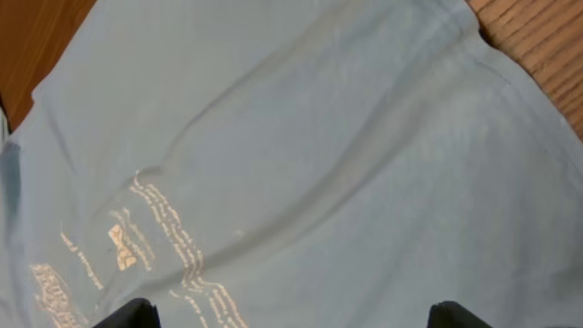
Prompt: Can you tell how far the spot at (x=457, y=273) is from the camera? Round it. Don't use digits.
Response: twenty-six centimetres

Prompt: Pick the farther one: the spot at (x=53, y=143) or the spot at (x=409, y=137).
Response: the spot at (x=53, y=143)

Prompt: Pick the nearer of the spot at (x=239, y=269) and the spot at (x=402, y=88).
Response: the spot at (x=402, y=88)

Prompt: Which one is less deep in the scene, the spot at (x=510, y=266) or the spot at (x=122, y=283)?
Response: the spot at (x=510, y=266)

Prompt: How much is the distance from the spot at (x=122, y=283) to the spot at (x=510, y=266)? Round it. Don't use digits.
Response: thirty-two centimetres

